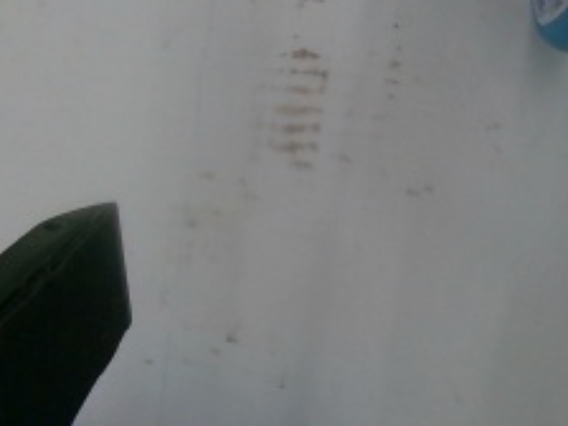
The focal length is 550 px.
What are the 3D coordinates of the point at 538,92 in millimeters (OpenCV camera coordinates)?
(147, -70, 307)

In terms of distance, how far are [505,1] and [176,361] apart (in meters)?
0.297

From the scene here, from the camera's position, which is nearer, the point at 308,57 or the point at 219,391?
the point at 308,57

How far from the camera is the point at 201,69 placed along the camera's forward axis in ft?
1.121

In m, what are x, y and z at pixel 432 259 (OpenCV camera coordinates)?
(0.089, 0.028, 0.325)

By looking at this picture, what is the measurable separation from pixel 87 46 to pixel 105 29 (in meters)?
0.016

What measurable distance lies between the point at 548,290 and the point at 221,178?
0.677 ft

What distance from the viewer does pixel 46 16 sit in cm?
35.8

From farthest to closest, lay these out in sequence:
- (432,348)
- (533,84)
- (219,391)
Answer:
(219,391)
(432,348)
(533,84)

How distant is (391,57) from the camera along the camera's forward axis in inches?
12.62

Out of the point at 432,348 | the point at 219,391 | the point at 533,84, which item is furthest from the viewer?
the point at 219,391

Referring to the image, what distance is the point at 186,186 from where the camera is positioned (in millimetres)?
349

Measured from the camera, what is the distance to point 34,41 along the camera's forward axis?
36.0 cm

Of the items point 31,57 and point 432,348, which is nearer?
point 432,348

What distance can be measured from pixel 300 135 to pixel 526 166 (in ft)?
0.439

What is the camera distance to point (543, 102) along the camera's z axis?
1.007ft

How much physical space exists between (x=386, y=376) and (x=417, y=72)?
0.184 metres

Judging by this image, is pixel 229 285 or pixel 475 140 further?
pixel 229 285

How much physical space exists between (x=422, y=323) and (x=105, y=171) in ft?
0.721

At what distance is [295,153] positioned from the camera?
33.5cm

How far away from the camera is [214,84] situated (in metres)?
0.341

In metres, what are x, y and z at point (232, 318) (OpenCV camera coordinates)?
(-0.032, 0.066, 0.350)

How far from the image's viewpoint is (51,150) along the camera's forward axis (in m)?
0.364
